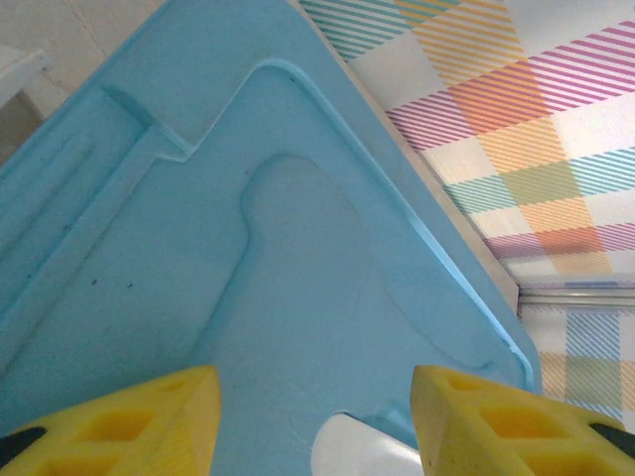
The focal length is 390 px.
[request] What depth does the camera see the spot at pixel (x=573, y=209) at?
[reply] 58.6 centimetres
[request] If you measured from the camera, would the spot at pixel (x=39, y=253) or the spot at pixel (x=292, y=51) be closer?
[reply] the spot at pixel (x=39, y=253)
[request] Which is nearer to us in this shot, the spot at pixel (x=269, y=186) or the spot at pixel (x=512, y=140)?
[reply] the spot at pixel (x=269, y=186)
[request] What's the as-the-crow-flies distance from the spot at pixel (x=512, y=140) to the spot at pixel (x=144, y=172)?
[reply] 51.9 centimetres
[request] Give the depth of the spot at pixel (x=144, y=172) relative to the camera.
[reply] 8.8 centimetres
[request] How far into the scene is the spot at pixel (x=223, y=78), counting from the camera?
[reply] 10.3 centimetres
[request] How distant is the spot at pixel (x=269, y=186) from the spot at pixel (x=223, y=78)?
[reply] 3.2 centimetres
